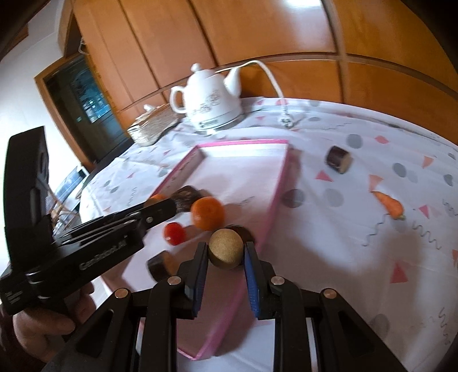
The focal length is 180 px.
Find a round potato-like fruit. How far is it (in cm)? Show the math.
Pixel: (225, 244)
Endpoints: (226, 228), (226, 269)
Size in pixels = 269 − 228 = 41 px
Real size ≈ 2.7 cm
Depth = focal length × real size / size in pixels = 180 × 2.7 / 41 = 11.9 cm
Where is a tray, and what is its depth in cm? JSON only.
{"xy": [244, 173], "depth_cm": 27.3}
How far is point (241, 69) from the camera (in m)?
0.417
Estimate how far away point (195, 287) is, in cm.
7.5
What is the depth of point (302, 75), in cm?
33.3
